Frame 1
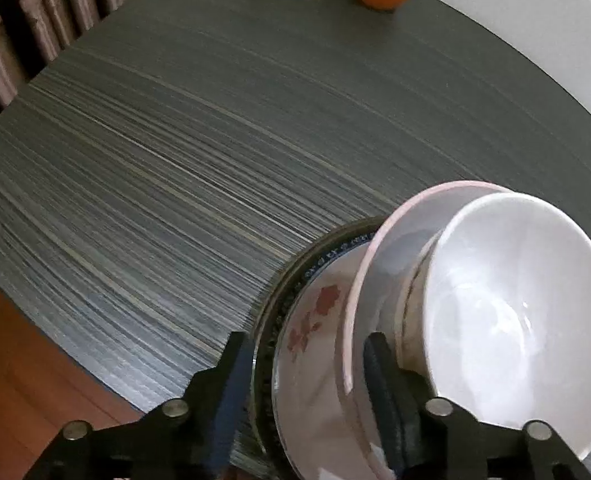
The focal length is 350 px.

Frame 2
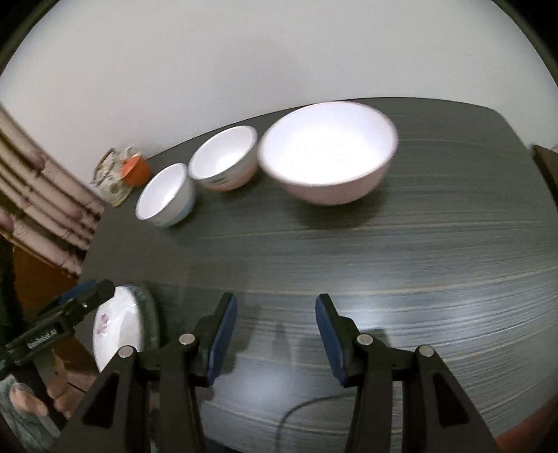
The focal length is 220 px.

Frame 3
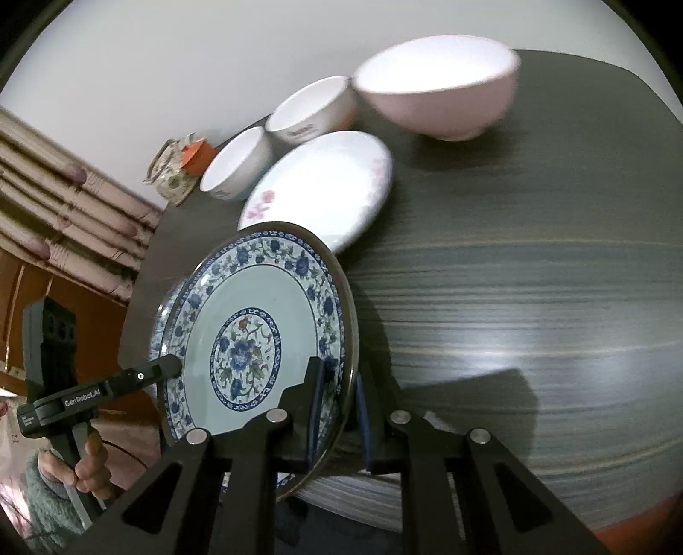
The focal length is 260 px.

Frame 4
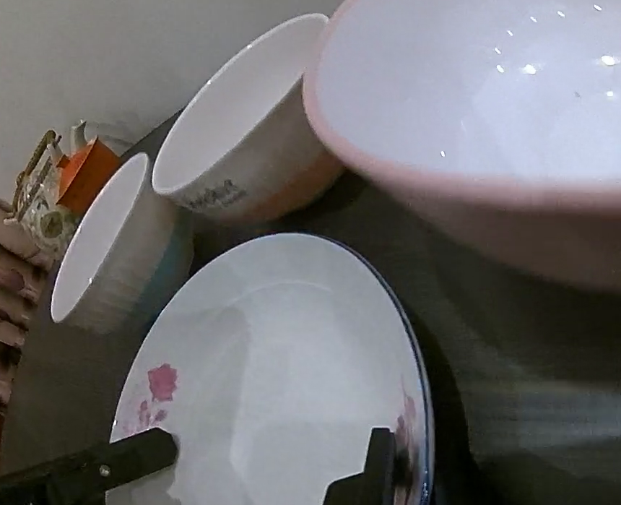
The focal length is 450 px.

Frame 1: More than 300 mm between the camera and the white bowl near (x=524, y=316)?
No
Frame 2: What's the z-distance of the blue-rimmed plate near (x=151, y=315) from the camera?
260 mm
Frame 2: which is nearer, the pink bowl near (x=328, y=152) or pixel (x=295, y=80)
The pink bowl near (x=328, y=152)
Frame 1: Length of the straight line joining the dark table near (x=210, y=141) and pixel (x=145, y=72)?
105 mm
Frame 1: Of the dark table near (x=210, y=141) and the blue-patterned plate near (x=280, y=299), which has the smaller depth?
The blue-patterned plate
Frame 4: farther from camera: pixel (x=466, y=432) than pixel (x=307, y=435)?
No
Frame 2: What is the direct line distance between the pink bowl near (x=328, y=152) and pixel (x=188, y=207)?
235 mm
